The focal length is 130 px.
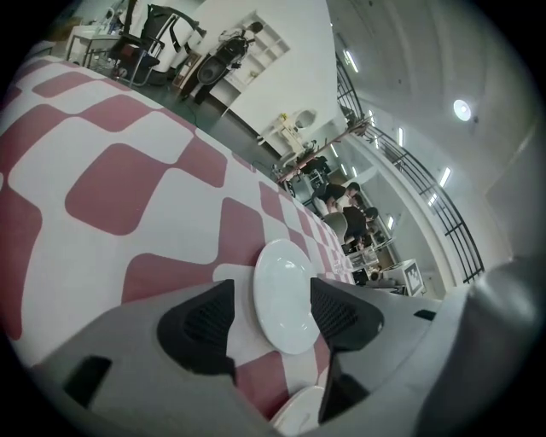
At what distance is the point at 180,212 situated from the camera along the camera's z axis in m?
0.10

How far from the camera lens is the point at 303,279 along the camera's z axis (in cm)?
20.4

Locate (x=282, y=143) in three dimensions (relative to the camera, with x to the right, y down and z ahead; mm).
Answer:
(279, -2116, 3355)

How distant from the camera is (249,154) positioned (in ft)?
7.21

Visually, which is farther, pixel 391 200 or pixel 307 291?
pixel 391 200

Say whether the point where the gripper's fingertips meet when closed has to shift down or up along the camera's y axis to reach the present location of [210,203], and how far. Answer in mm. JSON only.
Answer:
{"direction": "up", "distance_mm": 70}

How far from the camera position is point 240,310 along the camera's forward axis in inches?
3.97

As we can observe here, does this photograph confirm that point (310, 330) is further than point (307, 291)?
No

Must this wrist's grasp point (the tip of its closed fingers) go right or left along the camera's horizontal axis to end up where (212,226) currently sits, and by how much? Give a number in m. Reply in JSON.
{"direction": "left", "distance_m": 0.069}

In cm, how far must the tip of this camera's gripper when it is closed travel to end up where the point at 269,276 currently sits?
4.4

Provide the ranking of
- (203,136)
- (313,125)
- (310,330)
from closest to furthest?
(310,330) < (203,136) < (313,125)

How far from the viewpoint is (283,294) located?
0.498 feet

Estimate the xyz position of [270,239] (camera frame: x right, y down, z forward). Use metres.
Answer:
(-0.003, 0.031, 0.190)

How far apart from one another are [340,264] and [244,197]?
1.200 ft

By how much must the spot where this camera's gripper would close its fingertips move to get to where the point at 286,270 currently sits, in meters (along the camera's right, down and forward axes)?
(0.012, 0.023, 0.071)

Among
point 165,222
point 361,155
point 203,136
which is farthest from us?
point 361,155

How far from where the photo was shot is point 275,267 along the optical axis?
0.17 m

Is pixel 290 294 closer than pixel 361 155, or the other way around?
pixel 290 294

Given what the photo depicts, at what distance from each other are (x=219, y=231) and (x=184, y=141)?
134 mm

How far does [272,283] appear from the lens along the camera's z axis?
14.7cm

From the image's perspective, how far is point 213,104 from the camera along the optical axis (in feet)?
6.67

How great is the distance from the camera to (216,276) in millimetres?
101

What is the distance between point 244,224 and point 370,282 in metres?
0.29

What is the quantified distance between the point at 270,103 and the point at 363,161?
3953 mm

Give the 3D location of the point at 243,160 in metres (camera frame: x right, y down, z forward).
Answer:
(-0.058, -0.114, 0.240)

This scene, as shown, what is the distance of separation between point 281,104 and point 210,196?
3.51 metres
